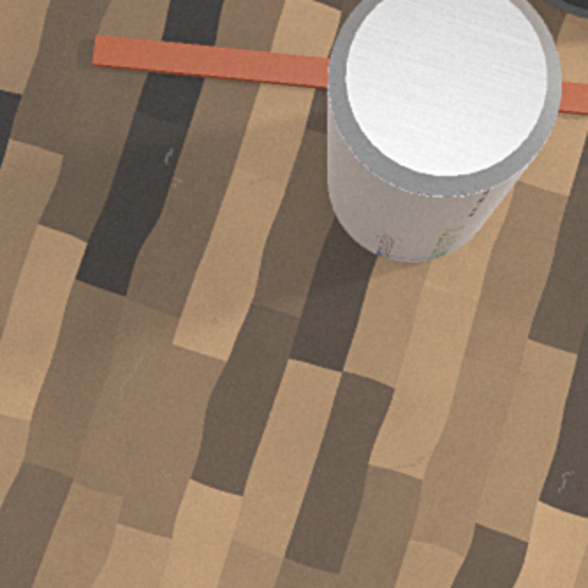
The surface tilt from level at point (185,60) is 0 degrees.
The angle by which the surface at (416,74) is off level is 0 degrees.
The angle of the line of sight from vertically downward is 6 degrees.
